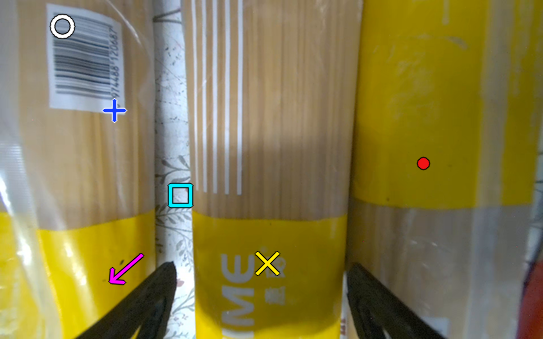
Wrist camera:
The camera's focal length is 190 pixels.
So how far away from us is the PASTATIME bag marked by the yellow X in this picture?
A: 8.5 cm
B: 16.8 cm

A

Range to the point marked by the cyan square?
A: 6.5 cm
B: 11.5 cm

B

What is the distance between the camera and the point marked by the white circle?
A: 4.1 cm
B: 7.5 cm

B

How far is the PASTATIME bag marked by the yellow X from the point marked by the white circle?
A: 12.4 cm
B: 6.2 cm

A

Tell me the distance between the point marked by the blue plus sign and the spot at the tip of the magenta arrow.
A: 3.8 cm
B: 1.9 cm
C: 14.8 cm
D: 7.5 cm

D

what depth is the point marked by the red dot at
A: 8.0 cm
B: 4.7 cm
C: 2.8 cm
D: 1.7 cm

A

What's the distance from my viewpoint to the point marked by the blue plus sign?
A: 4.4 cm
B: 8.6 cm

B

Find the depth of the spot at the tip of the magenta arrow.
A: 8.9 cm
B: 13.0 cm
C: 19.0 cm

A

